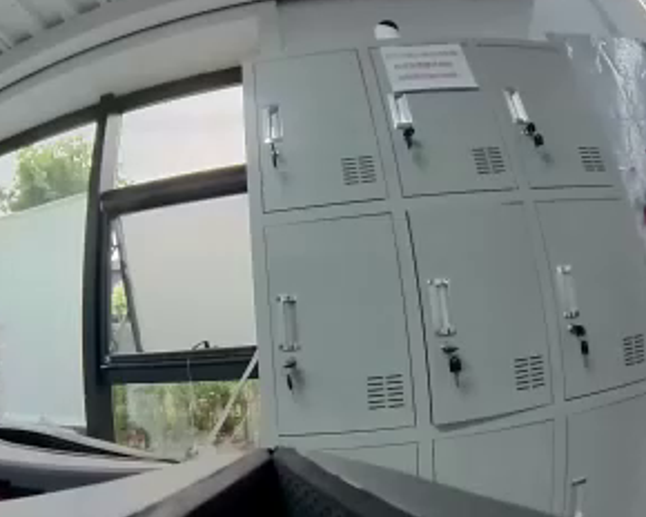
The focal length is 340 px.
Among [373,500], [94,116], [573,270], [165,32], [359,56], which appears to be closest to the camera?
[373,500]

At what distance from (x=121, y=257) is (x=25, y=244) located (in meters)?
0.716

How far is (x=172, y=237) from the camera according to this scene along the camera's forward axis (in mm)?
1458

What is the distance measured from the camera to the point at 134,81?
156.8cm

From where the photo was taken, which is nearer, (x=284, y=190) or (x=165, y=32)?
(x=284, y=190)

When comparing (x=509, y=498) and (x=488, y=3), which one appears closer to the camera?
(x=509, y=498)

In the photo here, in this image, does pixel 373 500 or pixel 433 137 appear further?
pixel 433 137

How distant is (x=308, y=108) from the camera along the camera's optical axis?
0.750 m

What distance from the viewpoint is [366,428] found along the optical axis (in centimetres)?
58.7

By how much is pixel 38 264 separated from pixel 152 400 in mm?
1008

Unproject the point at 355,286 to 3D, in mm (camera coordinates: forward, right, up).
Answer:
(651, 63, -53)

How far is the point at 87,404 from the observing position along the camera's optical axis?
119.5 centimetres

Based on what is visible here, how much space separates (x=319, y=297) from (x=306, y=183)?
0.793ft

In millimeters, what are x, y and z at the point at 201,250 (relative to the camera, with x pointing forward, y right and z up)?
(1441, -542, 40)

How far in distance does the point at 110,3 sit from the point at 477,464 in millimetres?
2348

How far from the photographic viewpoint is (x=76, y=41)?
1.299m

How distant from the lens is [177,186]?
1.427 meters

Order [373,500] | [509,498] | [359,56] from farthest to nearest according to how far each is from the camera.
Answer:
[359,56], [509,498], [373,500]

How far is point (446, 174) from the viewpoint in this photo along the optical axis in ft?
2.317

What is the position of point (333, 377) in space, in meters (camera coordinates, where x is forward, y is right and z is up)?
(0.611, 0.022, -0.224)

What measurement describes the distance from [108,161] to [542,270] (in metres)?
1.852

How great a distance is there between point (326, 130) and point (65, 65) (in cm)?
169.5

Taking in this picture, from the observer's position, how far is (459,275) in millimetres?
655
